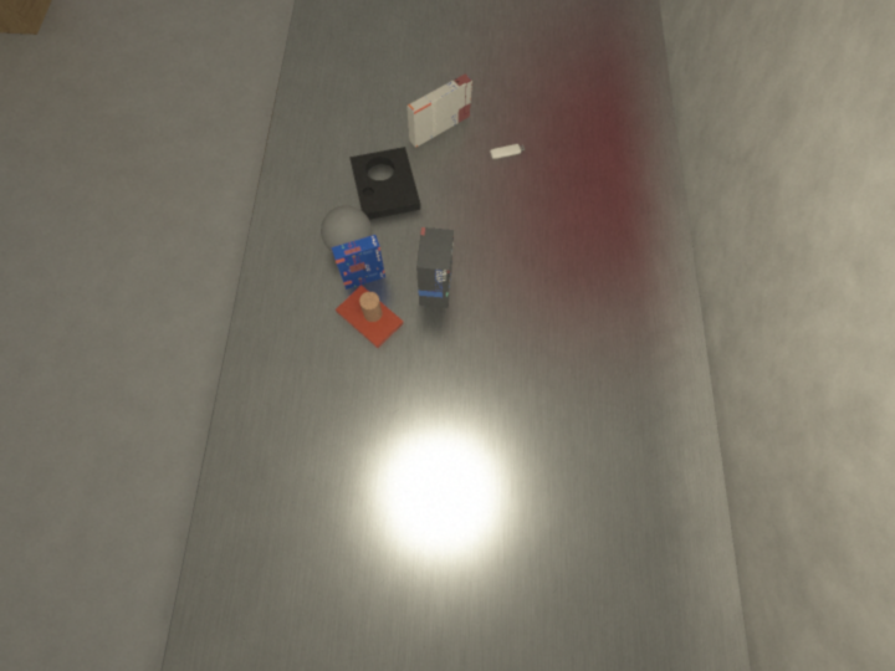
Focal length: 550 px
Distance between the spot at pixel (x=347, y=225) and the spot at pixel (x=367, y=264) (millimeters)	51 millimetres
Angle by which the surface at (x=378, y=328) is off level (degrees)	1°
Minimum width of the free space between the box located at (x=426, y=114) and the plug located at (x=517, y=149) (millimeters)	65 millimetres
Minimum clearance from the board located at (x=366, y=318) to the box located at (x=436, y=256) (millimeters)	30 millimetres
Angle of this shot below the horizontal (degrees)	69°
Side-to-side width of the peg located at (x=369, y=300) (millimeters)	22 millimetres
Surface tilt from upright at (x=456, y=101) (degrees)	0°
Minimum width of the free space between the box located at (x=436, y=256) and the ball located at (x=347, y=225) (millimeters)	69 millimetres
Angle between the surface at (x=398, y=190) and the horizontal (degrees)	0°
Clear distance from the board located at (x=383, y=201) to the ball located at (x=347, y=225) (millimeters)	11 millimetres
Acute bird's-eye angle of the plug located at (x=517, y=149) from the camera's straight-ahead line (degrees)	72°
